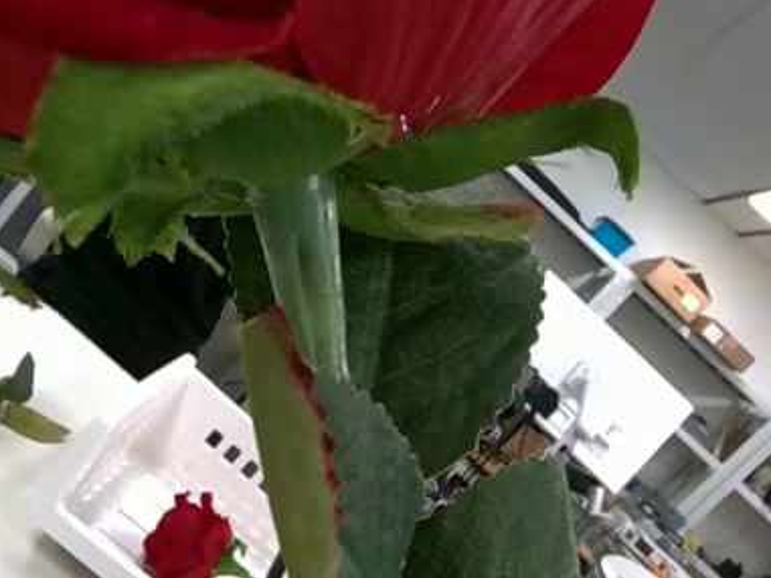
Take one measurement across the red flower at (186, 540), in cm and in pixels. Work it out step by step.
Real size: about 6.0 cm
Opposite edges: (160, 521), (217, 563)
Size in the image = sqrt((217 - 160)^2 + (563 - 521)^2) = 71 px
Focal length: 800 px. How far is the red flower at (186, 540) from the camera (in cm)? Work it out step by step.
Distance from the camera = focal length * real size / size in the image = 800 * 6.0 / 71 = 67.6 cm
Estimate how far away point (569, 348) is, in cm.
280.5
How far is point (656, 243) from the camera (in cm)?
563.0
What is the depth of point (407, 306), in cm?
10.1
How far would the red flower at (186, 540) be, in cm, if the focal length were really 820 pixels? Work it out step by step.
Distance from the camera = focal length * real size / size in the image = 820 * 6.0 / 71 = 69.3 cm
